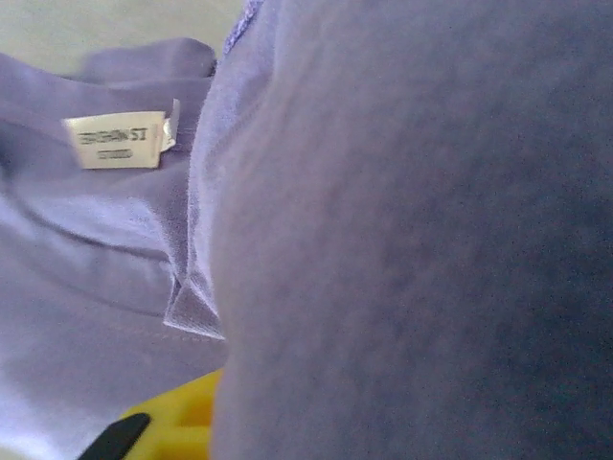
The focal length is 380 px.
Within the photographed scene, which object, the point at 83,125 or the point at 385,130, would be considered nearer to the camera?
the point at 385,130

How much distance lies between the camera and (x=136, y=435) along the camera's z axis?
5.8 centimetres

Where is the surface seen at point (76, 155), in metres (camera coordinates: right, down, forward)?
(-0.115, -0.038, 0.189)

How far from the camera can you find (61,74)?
0.664 ft

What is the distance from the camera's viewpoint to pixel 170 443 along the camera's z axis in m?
0.058

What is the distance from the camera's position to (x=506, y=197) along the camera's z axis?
4.4 cm

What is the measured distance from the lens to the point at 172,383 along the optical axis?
17.7 centimetres

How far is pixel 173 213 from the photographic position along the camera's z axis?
164 mm

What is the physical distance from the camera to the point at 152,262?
7.21 inches

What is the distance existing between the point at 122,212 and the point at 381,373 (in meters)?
0.158

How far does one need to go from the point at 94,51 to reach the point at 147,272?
126mm

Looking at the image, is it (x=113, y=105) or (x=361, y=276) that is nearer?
(x=361, y=276)

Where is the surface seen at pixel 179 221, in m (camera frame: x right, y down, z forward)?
(-0.053, -0.004, 0.164)

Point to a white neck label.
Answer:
[121, 142]

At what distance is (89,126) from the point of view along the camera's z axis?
18.0 centimetres

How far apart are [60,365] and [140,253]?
0.065 metres
